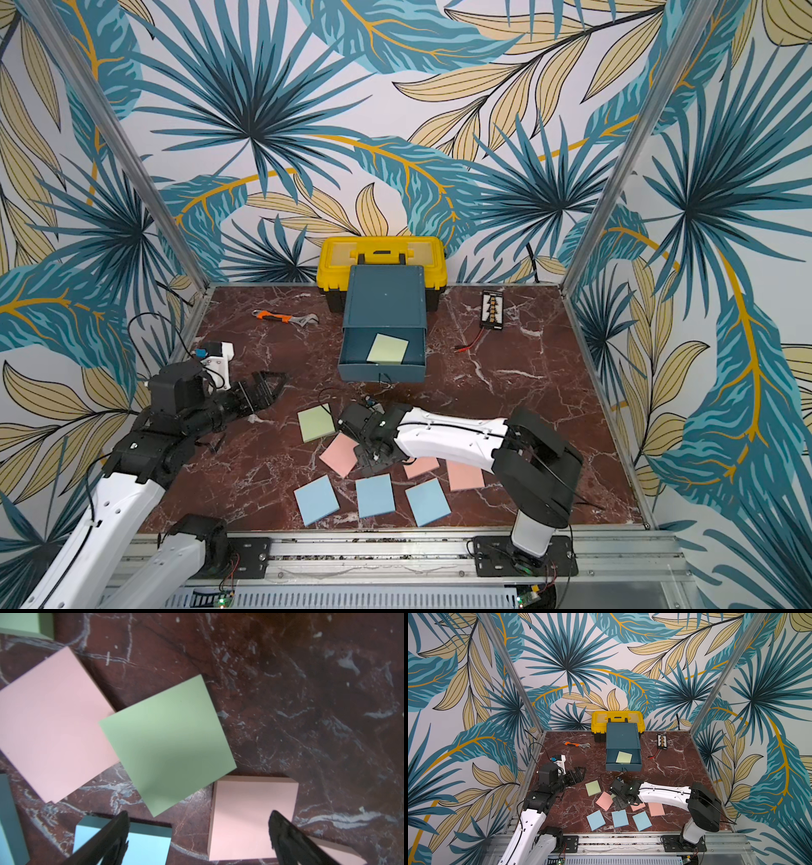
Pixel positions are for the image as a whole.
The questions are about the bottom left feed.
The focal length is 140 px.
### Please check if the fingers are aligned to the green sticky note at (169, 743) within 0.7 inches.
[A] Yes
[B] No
B

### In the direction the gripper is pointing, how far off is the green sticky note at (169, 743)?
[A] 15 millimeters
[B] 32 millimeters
B

